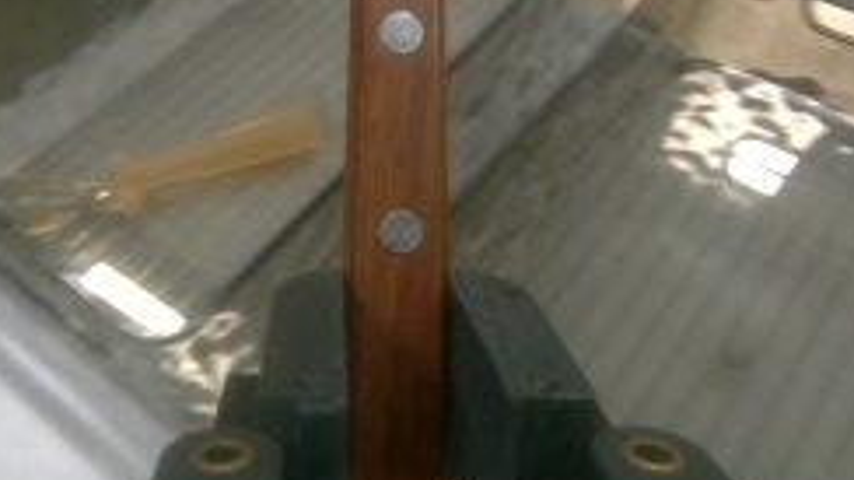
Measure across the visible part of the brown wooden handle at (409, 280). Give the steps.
Physical size ≈ 1.2 cm
Opposite edges: (344, 280), (446, 280)
Size in pixels = 446 − 344 = 102 px
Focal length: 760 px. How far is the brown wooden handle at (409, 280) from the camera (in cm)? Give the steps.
Distance from the camera = focal length × physical size ÷ size in pixels = 760 × 1.2 ÷ 102 = 8.9 cm
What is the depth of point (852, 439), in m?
0.223
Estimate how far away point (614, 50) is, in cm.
22.6
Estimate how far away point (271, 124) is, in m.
0.283
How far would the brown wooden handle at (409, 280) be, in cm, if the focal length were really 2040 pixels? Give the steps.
Distance from the camera = focal length × physical size ÷ size in pixels = 2040 × 1.2 ÷ 102 = 24.0 cm
